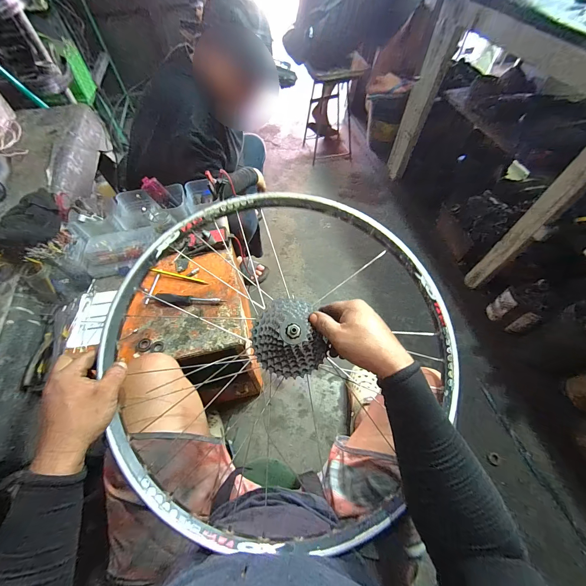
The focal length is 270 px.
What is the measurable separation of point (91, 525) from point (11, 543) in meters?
0.246

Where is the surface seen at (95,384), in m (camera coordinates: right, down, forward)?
(-0.264, 0.122, 0.365)

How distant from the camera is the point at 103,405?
35.6 cm

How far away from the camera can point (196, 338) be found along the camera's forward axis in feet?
2.001

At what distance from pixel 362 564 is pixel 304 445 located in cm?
53.8

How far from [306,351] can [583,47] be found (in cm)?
97.1

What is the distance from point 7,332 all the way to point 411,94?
1.679 metres

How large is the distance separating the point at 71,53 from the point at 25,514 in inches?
72.93

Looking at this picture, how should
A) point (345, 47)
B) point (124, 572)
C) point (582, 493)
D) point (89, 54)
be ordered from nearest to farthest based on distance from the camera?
point (124, 572) < point (582, 493) < point (345, 47) < point (89, 54)

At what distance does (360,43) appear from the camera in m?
1.238

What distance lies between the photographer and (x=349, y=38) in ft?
4.015

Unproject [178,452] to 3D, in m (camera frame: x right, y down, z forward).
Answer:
(-0.185, 0.258, 0.441)

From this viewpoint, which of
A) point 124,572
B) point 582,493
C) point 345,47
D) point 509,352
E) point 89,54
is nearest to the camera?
point 124,572

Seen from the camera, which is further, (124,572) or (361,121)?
(361,121)

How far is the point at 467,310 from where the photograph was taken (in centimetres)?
116.1

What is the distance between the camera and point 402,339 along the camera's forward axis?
1.080 m

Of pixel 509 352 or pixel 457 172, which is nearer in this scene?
pixel 509 352

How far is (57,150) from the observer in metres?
0.884

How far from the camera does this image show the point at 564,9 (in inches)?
28.71

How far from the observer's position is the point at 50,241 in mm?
634

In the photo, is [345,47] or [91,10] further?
[91,10]

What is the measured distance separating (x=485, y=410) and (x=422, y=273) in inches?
31.16

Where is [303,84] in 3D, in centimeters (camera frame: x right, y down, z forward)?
(7.5, -141.8, 185.9)
